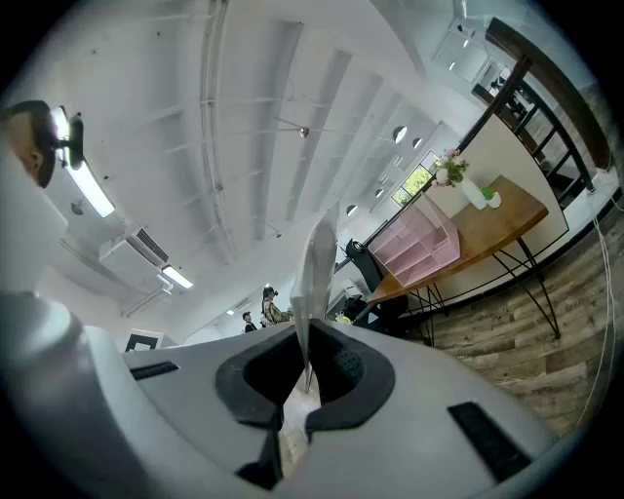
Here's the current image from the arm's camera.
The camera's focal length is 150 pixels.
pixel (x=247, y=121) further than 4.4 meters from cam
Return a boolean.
False
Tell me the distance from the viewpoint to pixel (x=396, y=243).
0.7 meters
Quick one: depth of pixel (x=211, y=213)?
2.7 meters
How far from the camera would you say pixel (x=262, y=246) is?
5.2 meters
